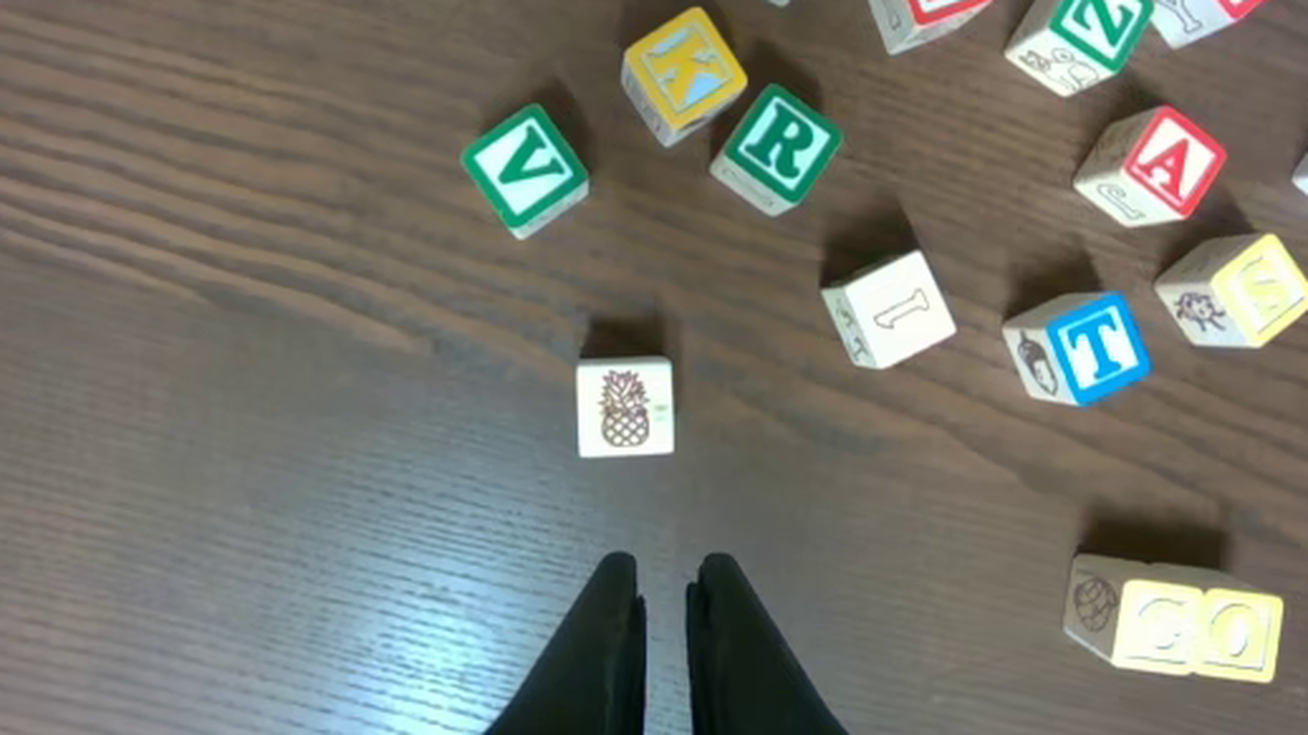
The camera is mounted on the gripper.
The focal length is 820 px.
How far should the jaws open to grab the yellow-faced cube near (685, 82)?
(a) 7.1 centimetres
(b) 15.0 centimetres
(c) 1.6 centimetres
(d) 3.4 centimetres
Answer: (d)
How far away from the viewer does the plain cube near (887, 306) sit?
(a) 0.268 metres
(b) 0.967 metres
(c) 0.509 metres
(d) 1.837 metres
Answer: (a)
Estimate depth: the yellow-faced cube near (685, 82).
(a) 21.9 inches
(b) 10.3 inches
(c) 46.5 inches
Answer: (b)
